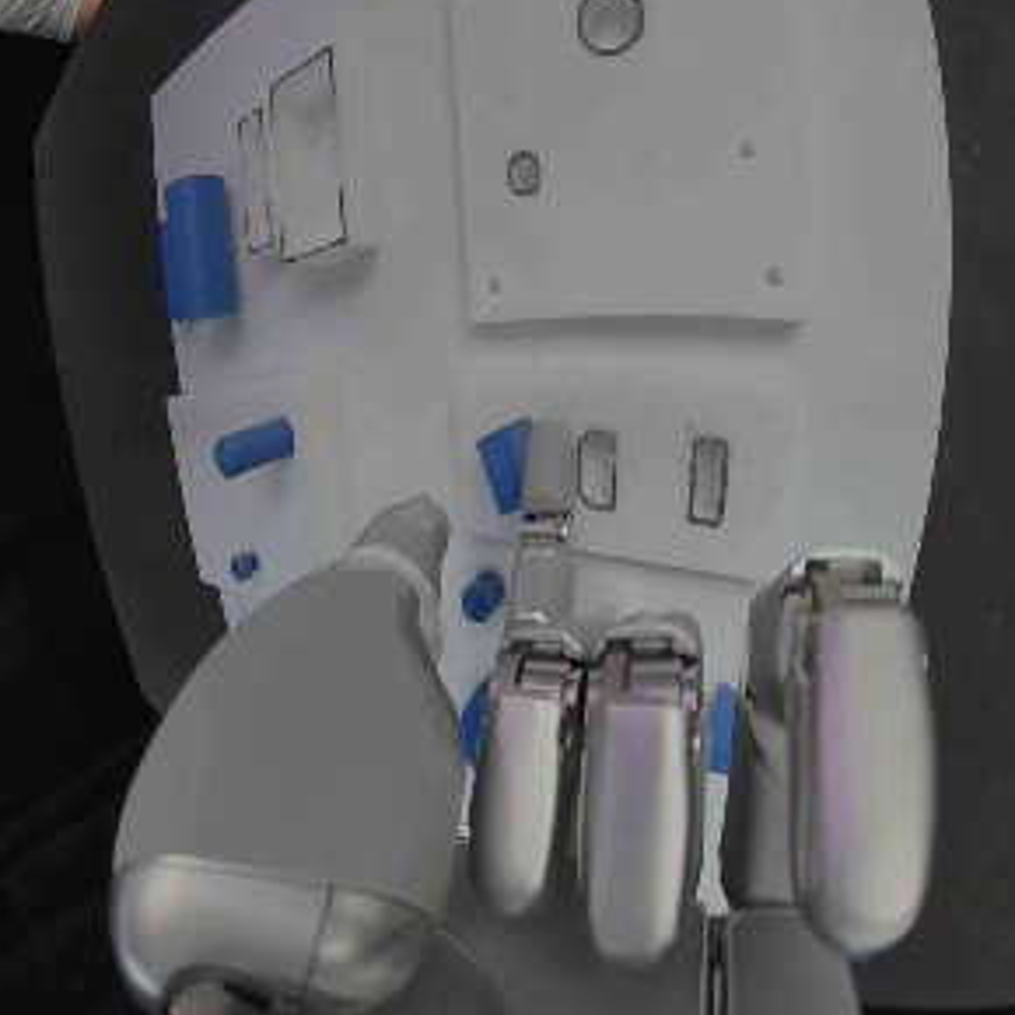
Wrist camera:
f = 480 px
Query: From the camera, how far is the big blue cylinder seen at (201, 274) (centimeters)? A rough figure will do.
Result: The depth is 20 cm.
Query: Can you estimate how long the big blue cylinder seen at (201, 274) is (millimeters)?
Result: It measures roughly 59 mm.
